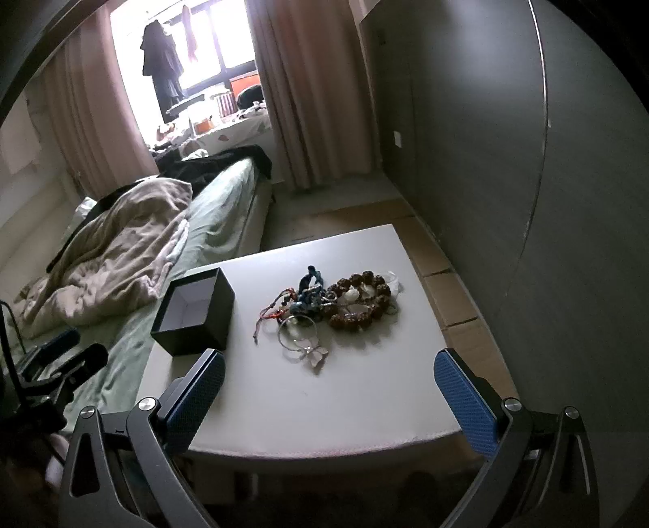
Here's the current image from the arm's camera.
[request] I want to know how far point (304, 218) is from point (434, 85). [centimeters] No need to be exact.
[reply] approx 104 centimetres
[request] Is point (451, 115) farther from the camera than point (304, 218), or is it the other way around?
[reply] I'd go with point (304, 218).
[request] Measure the straight-line distance from point (325, 388) to point (533, 223). [centimeters] No need to be exact.
[reply] About 55 centimetres apart.
[request] Checking: how far is point (149, 193) from my camera right now in centimeters? No need to be exact.
[reply] 64 centimetres or so.
[request] Estimate the camera's range to point (533, 223). [centimeters] No need to be exact.
[reply] About 42 centimetres.
[request] Looking at this photo, what's the depth of point (314, 199) in centimeters? No need to be exact.
[reply] Somewhere near 163 centimetres.
